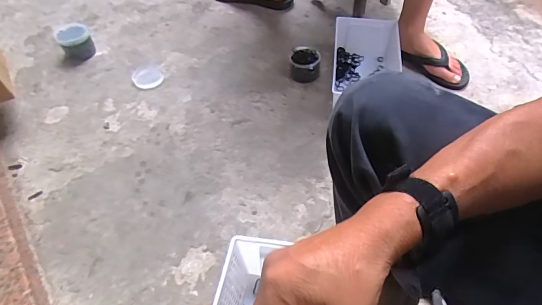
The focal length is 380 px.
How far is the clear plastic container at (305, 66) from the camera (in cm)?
101.6
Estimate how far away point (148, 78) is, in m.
1.018
